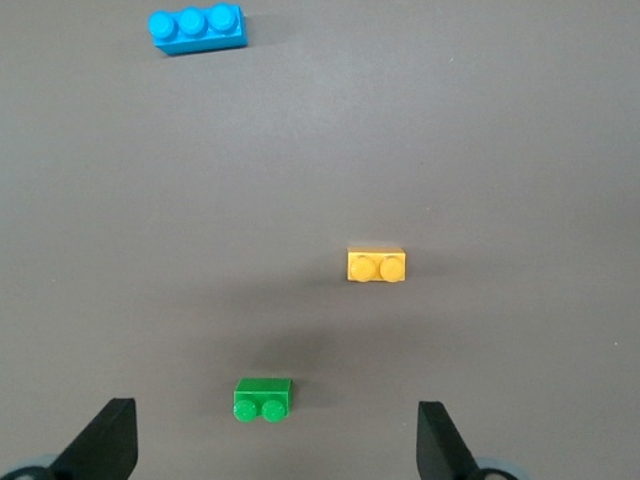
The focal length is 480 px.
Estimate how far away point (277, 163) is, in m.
0.545
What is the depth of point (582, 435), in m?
0.578
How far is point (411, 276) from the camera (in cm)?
55.9
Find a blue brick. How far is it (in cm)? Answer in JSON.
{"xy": [216, 28], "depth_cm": 48.5}
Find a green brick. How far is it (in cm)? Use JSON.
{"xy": [265, 398], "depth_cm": 54.4}
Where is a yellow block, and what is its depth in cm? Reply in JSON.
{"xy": [374, 264], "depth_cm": 51.3}
